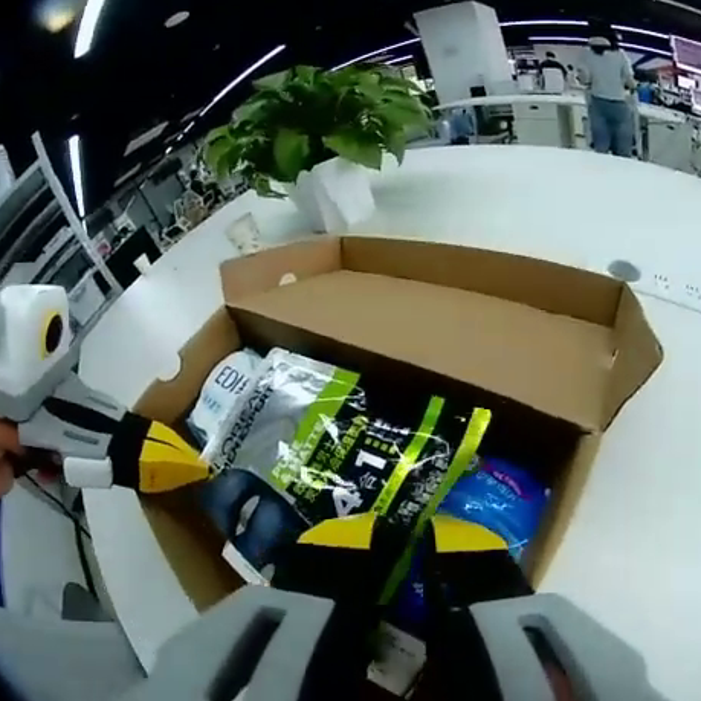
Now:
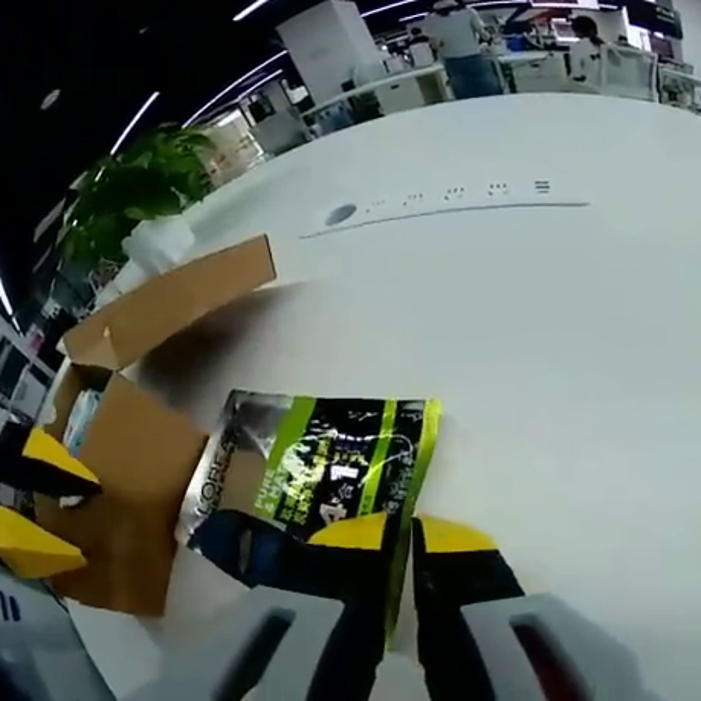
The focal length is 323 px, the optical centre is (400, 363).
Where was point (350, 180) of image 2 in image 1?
[602, 226]
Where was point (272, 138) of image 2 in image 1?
hidden
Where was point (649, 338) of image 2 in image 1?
out of view
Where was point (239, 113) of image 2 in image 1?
hidden
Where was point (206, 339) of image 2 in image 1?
hidden
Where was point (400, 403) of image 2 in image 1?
moved
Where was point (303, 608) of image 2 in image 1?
on the gripper
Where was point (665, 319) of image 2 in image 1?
out of view
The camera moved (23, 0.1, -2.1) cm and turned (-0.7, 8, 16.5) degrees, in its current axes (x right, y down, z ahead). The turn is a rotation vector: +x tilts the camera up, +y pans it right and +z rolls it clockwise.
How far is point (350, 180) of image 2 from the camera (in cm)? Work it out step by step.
Same point in image 1: (602, 226)
Lens distortion: too large to triangulate
Depth ~ 39.5 cm
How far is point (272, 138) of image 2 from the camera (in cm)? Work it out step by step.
Same point in image 1: hidden, so can't triangulate
Depth ~ 248.5 cm
